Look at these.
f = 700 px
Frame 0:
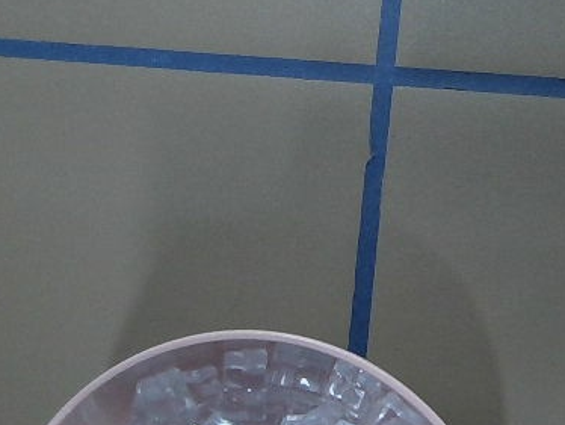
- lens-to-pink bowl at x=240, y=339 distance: 272 mm
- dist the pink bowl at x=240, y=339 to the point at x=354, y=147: 133 mm
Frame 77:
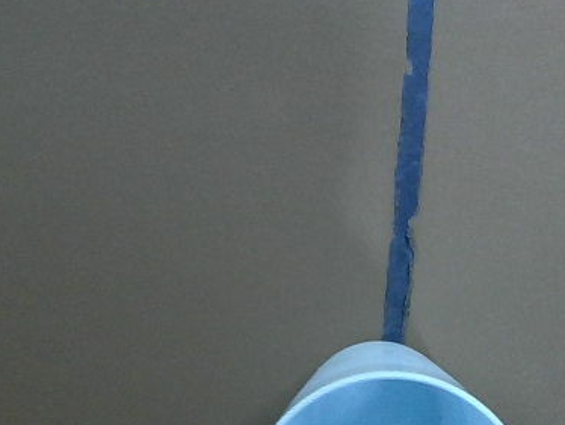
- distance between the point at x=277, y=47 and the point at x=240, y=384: 128 mm
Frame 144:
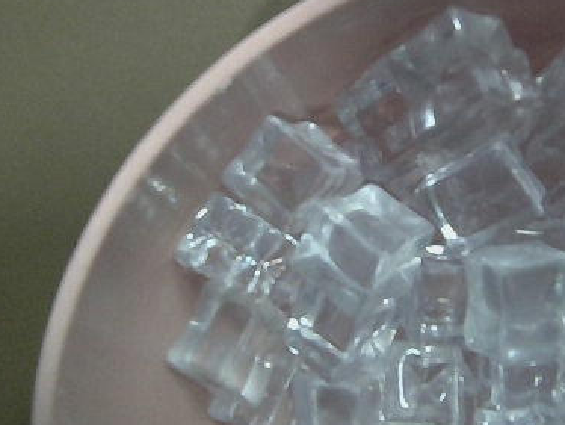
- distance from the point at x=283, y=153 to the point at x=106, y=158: 81 mm
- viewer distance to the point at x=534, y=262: 154 mm
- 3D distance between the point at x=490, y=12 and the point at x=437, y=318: 73 mm
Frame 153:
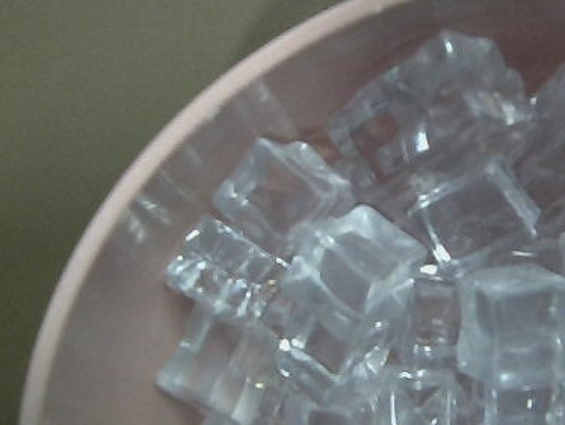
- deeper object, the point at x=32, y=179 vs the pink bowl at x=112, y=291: the point at x=32, y=179
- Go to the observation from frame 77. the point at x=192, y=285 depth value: 269 mm
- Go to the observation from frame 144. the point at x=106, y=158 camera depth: 222 mm
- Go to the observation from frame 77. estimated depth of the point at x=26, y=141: 272 mm
